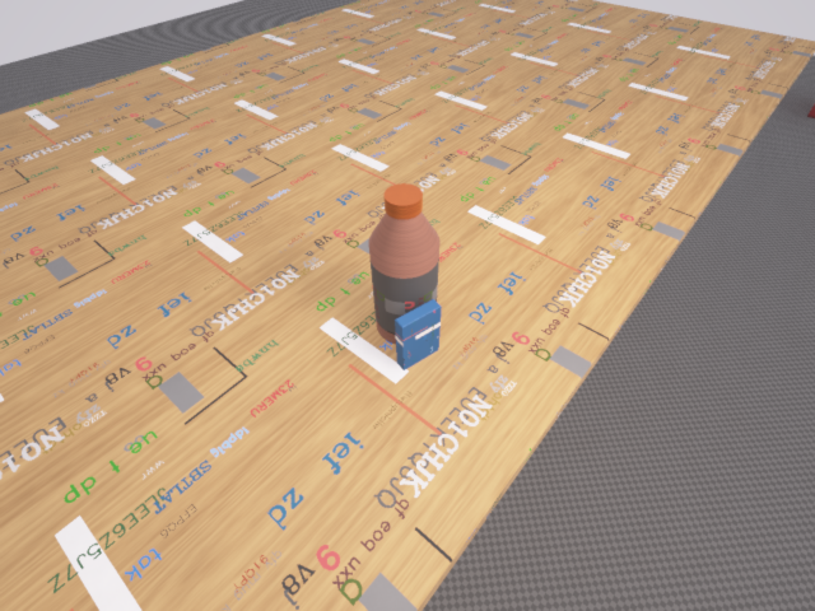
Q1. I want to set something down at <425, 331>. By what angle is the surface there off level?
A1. 90°

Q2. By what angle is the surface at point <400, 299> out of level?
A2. 90°

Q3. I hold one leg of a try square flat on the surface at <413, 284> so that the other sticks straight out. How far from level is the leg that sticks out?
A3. 0°

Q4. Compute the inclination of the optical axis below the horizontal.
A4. 47°

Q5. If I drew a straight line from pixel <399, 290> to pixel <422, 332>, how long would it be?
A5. 4 centimetres

